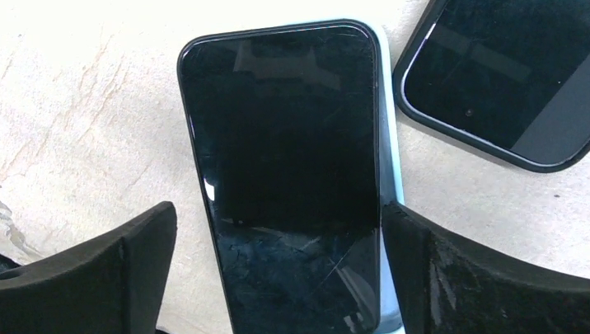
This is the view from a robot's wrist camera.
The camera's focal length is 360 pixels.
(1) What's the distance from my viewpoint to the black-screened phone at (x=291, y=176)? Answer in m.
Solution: 0.144 m or so.
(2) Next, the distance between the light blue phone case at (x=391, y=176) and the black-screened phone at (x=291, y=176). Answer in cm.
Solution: 4.3 cm
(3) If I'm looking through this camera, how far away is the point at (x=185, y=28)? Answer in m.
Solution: I'd estimate 0.142 m.
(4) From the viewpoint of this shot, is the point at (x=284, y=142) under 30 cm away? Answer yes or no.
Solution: Yes
